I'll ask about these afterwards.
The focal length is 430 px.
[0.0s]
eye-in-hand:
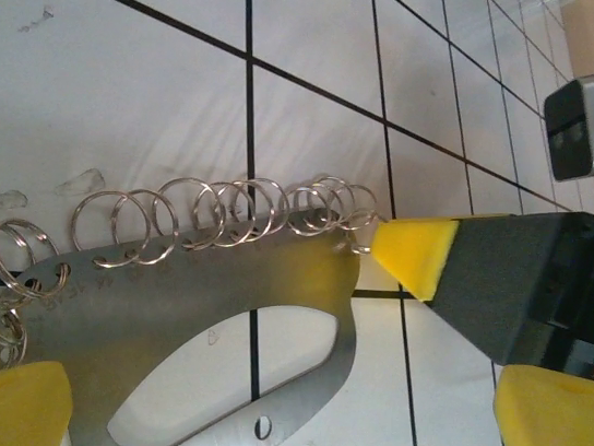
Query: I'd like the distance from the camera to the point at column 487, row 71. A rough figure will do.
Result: Around 16 inches.
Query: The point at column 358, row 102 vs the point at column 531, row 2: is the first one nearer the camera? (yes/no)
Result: Yes.
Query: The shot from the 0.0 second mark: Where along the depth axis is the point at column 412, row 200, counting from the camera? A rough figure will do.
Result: Around 10 inches.
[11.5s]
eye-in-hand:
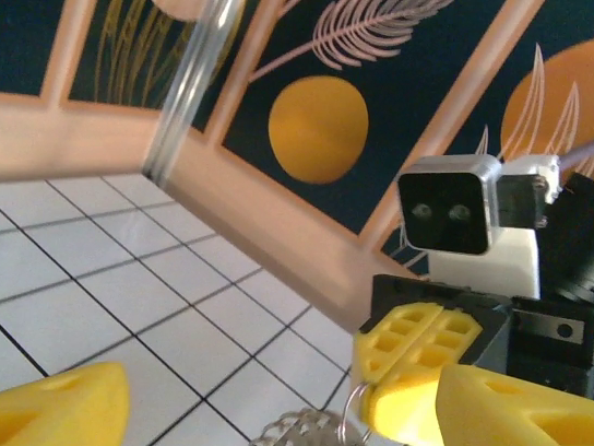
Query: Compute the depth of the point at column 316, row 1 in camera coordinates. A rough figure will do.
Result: Around 28 inches.
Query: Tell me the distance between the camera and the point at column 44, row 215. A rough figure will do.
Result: Around 21 inches.
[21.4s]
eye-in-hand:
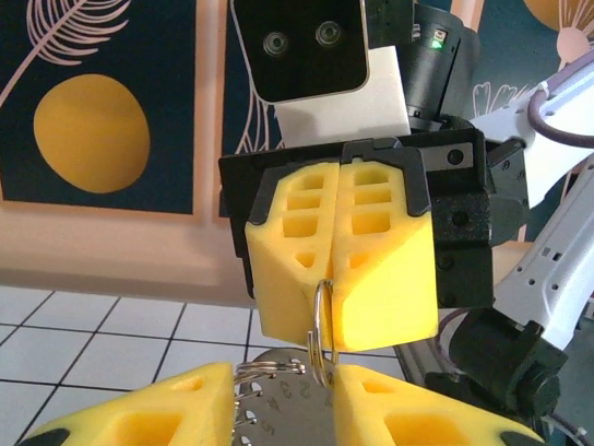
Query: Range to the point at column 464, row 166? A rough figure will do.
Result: Around 7 inches.
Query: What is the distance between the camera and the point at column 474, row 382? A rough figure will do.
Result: Around 17 inches.
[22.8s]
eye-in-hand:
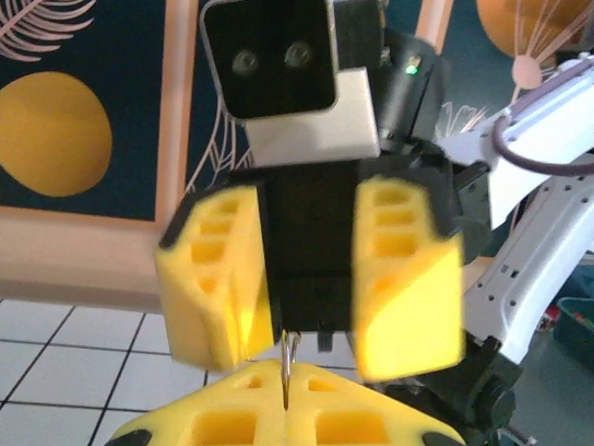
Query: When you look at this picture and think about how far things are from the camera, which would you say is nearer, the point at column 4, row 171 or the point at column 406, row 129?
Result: The point at column 406, row 129.
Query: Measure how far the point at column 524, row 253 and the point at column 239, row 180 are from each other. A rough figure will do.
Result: Around 13 inches.
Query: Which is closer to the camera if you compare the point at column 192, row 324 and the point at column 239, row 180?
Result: The point at column 192, row 324.
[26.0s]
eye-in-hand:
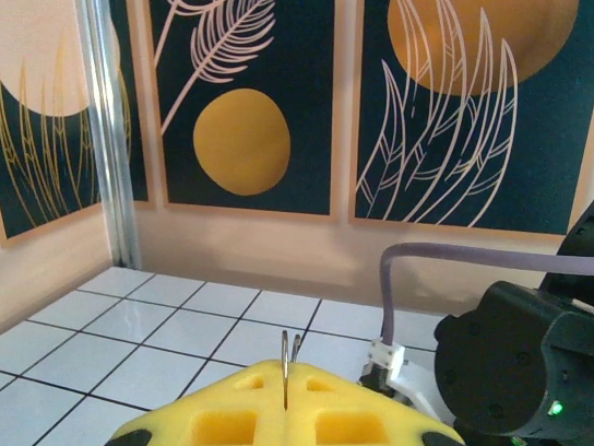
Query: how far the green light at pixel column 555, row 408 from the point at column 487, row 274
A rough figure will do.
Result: Around 21 inches.
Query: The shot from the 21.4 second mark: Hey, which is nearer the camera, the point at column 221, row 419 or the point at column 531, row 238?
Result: The point at column 221, row 419.
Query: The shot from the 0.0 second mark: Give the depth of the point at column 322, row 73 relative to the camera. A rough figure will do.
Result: Around 9 inches.
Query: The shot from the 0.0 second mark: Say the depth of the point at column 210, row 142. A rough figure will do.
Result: Around 6 inches.
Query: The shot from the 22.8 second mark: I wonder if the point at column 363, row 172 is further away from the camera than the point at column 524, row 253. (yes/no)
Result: No.
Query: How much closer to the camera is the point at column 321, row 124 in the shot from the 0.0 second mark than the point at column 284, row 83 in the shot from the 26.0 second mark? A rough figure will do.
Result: 19 inches.
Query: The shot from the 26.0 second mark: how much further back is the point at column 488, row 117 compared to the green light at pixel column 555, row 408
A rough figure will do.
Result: Around 17 inches.
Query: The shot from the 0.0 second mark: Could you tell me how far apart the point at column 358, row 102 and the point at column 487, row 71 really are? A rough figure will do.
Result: Around 9 inches.
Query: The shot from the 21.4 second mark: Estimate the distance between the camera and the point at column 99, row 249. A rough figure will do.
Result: Around 28 inches.
